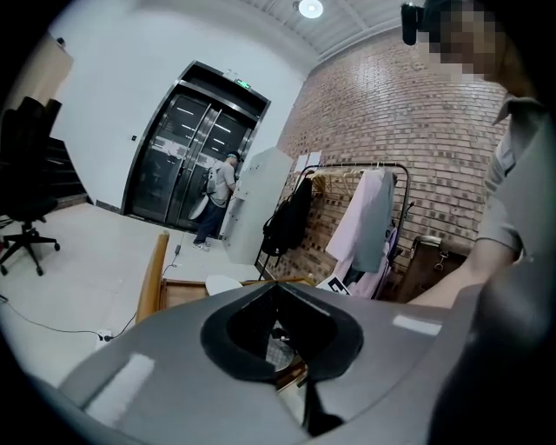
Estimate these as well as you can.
Which is the more faraway one, the surface at [187, 145] or the surface at [320, 214]?
Answer:
The surface at [187, 145]
what depth is the surface at [251, 134] at
A rough figure will do. Spell it out.
Answer:
Two hundred forty-three centimetres
Camera distance of the surface at [253, 132]? A rough figure will do. Spell it out.
Answer:
Two hundred forty centimetres
Depth of the surface at [168, 153] from the viewer? A rough figure will do. Spell it out.
Answer:
One hundred eighty-two centimetres
I need to know if the surface at [228, 146] is closer than 200 centimetres to the camera.
Answer:
No
Give me the depth of the surface at [311, 130]. A rough figure will do. Spell it out.
Answer:
One hundred eighty-three centimetres
